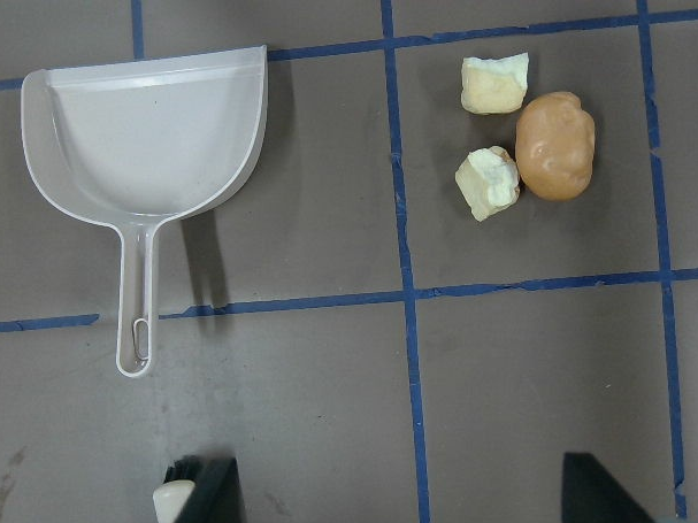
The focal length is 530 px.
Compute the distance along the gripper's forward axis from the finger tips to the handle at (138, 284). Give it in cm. The along-axis distance from the fingertips to the handle at (138, 284) works out to 30.0 cm.
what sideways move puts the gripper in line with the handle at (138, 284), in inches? The arm's lateral step to align the jaws with the handle at (138, 284) is 7.9 in to the left.
